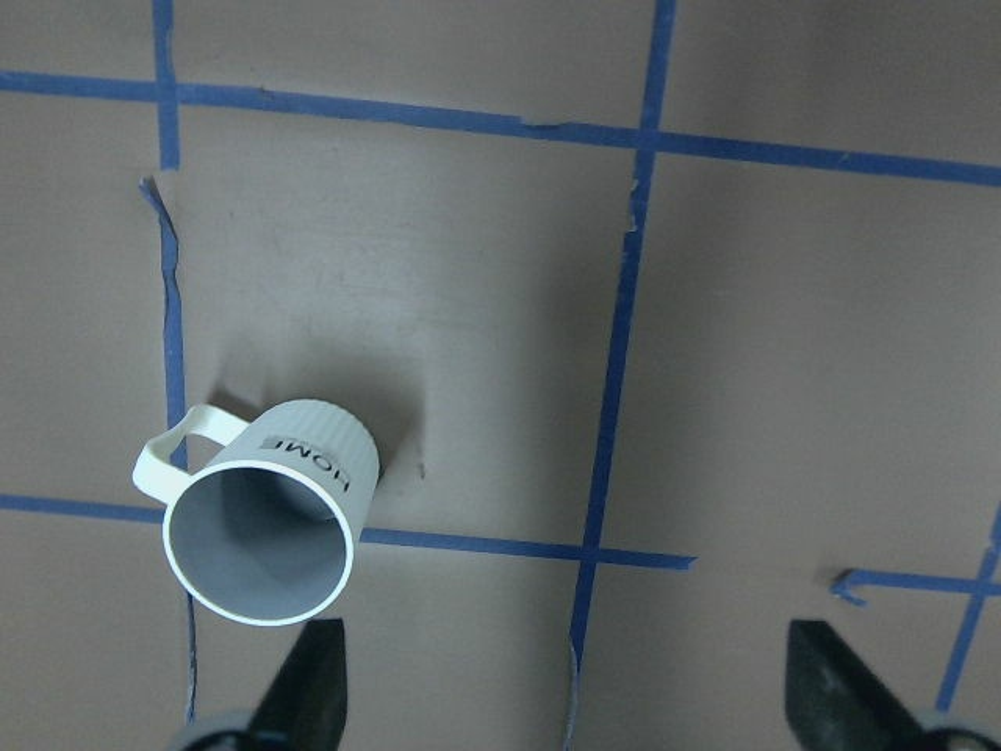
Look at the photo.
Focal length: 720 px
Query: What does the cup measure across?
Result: 8.3 centimeters.
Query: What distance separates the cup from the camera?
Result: 34.2 centimeters.
